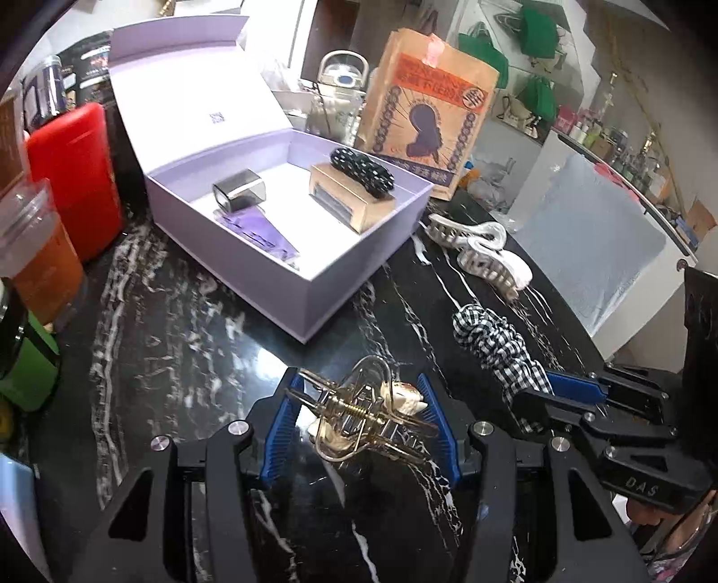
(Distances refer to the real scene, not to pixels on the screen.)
Measure how far pixel (495, 406) and pixel (432, 328) are from each other. Round it.
=> ~8 centimeters
Depth to pixel (495, 406), please. Round it.
=> ~18 centimeters
How far is pixel (559, 202) from me, looking through this camera? Round it.
=> ~67 centimeters
Pixel (171, 132) is less than 50 centimeters from camera, true? True or false?
=> true
